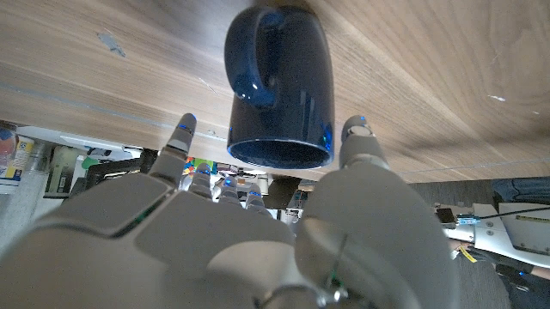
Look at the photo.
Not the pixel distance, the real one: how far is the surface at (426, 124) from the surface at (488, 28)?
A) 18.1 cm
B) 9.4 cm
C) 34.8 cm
A)

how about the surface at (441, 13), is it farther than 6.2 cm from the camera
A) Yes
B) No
A)

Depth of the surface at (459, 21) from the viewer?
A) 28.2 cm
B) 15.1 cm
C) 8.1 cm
B)

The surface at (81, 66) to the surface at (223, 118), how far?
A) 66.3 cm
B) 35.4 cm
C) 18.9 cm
C)

